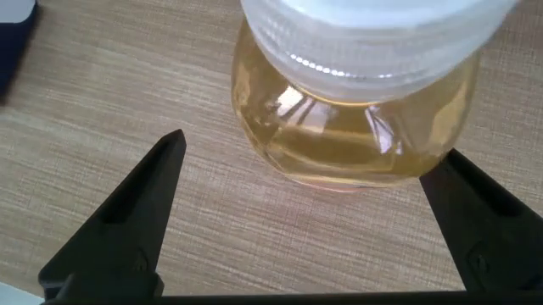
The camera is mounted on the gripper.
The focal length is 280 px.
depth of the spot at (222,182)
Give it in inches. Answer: ~7.7in
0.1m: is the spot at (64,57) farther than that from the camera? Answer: Yes
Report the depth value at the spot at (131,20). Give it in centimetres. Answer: ~23.2cm
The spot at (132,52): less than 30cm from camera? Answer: Yes
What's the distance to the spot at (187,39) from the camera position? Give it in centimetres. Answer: ~22.2cm
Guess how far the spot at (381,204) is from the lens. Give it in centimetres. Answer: ~18.4cm
